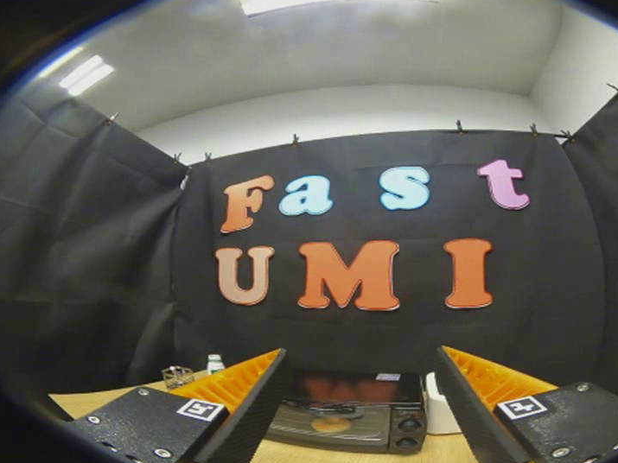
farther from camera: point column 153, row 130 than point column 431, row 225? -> yes
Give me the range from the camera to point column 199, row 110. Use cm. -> about 260.5 centimeters
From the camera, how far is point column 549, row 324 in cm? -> about 64.3 centimeters
